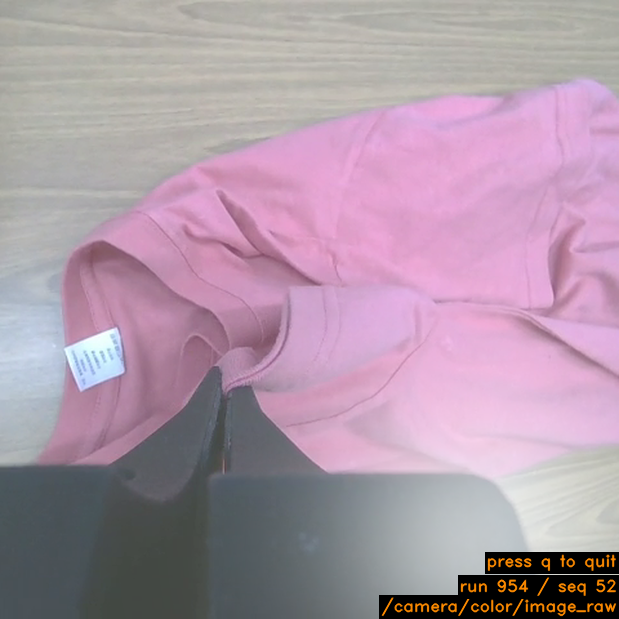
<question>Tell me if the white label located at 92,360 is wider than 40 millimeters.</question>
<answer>No.</answer>
